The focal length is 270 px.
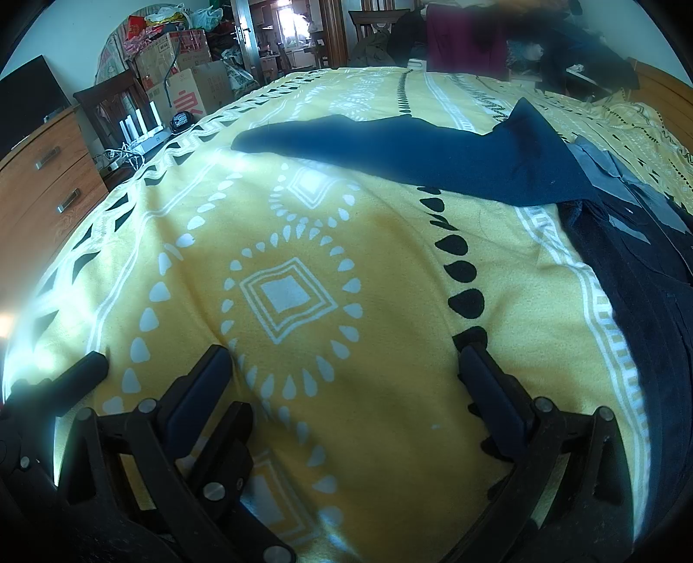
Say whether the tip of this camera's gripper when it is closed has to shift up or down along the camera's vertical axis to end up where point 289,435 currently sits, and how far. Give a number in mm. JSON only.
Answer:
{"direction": "down", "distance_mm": 22}

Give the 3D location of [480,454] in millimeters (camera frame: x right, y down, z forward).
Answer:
(52, 66, 74)

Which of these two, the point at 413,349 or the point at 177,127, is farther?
the point at 177,127

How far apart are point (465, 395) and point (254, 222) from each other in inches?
6.17

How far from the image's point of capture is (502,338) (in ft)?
0.34

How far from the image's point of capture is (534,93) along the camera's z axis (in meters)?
0.71

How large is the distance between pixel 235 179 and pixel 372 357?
0.627 ft

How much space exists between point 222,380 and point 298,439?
0.04m

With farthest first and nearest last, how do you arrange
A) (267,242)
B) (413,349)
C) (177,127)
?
(177,127) > (267,242) > (413,349)

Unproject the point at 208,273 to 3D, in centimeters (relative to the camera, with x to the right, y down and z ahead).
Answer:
(-7.8, -0.3, 14.1)

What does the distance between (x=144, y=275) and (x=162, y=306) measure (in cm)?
3.7

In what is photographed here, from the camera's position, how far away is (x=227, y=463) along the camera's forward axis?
0.225 ft

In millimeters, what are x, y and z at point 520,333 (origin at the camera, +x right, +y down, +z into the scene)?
(84, 26, 103)

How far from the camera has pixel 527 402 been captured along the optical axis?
0.209ft

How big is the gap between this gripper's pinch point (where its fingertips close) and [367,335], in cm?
2.2

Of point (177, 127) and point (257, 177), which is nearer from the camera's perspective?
point (257, 177)

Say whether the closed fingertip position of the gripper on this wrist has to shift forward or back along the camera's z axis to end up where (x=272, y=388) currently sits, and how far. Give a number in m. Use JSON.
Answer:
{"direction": "back", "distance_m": 0.031}

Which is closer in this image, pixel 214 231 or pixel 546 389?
pixel 546 389

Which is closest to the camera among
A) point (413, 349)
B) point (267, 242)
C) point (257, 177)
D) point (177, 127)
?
point (413, 349)

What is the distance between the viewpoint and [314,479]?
0.08m

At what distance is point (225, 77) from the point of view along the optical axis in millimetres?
1070

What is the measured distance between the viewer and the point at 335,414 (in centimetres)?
9.2

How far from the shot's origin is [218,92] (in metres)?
1.01

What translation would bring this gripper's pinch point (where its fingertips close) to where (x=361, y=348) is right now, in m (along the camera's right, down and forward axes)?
(0.007, -0.007, -0.021)

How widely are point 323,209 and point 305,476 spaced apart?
150 millimetres

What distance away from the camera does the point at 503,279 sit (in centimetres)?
12.3

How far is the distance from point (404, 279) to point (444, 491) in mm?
99
